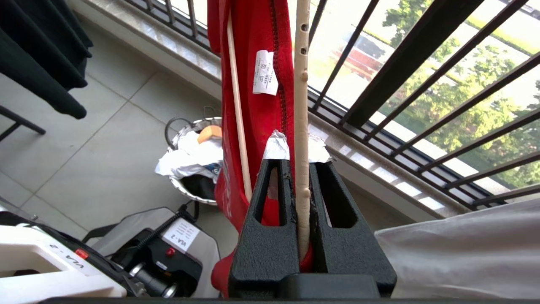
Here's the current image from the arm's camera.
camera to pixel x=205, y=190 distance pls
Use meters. 0.882
